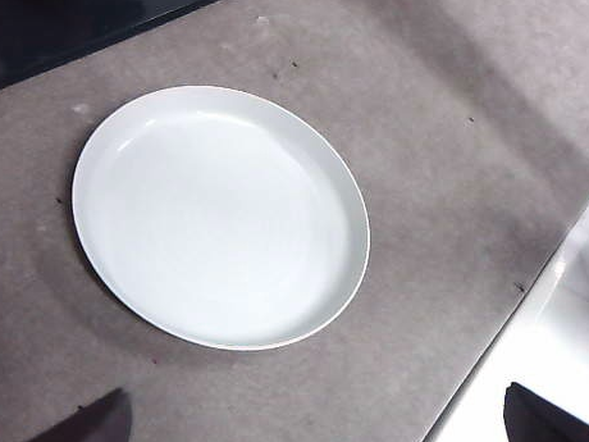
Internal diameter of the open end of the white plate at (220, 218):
177 millimeters
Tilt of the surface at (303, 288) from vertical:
85°
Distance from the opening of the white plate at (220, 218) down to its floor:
13 millimeters
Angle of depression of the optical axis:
54°
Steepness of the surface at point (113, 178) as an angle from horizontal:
19°
